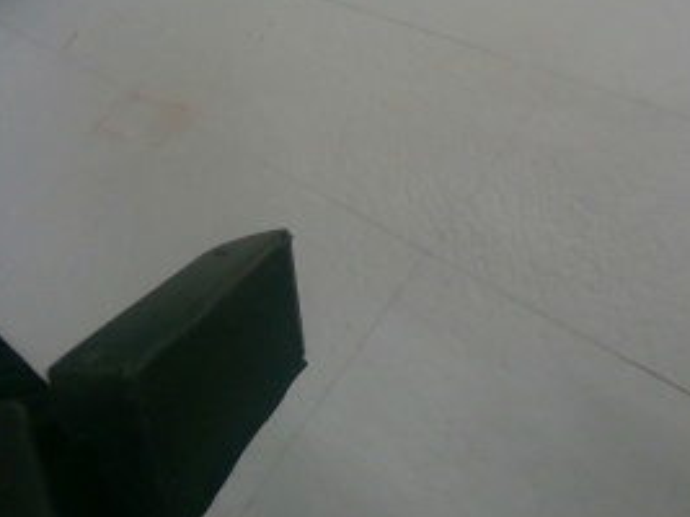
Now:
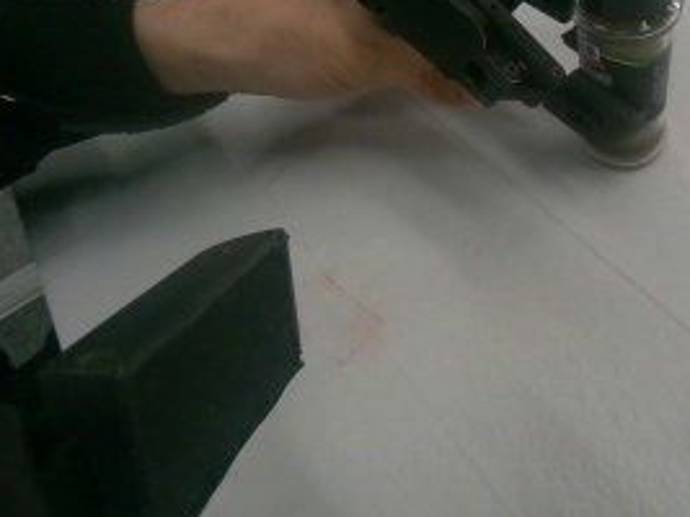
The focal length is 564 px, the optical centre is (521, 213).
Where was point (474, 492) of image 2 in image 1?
[281, 186]
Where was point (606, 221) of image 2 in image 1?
out of view
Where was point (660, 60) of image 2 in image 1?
moved
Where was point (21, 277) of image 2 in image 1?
out of view
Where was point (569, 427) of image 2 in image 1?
[350, 123]
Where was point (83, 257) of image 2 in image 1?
out of view
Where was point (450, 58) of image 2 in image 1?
out of view
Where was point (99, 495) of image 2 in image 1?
on the gripper
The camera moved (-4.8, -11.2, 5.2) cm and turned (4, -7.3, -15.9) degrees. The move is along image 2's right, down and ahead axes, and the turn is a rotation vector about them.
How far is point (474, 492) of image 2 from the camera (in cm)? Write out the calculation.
Same point in image 1: (281, 186)
Lens distortion: small
Without the rotation = (281, 186) rotated by (-4, 7.3, 15.9) degrees = (372, 173)
Disparity in y = 173 - 492 = -319 px
Pixels from centre = 173 - 213 = -40 px
Depth = (focal length · move down - pixels from centre · move ahead) / disparity = (564 · (-11.2) - (-40) · 5.2) / (-319) = (-6316.8 - (-208)) / (-319) = -6108.8 / (-319) = 19.1 cm
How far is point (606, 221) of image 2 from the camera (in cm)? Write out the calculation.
Same point in image 1: out of view, so can't triangulate
Depth ≈ 24.8 cm
